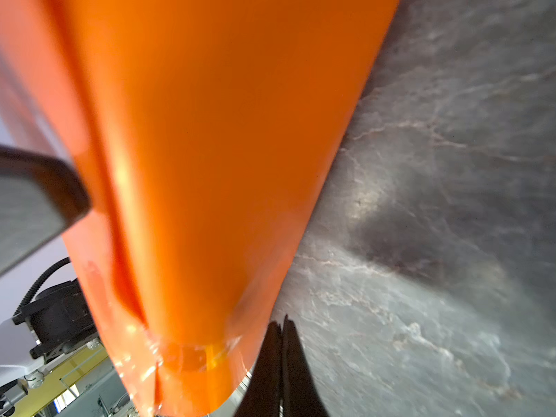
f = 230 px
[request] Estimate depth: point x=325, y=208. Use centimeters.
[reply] It's about 11 cm away.
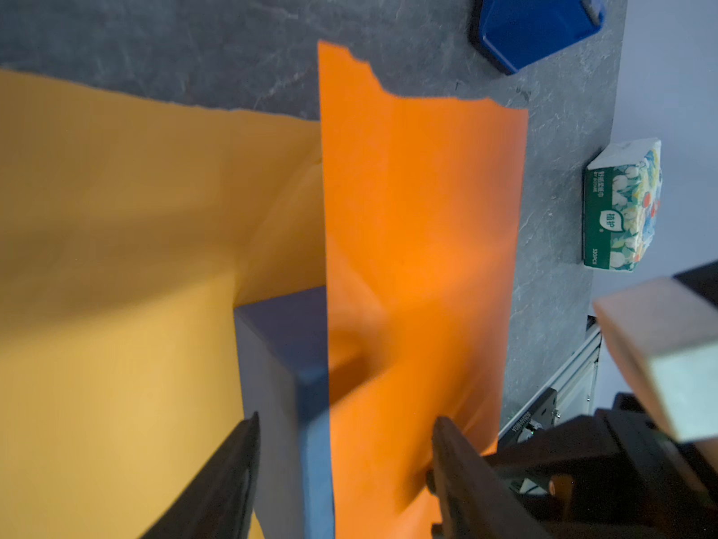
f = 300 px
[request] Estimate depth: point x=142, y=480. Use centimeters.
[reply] It's about 14 cm away.
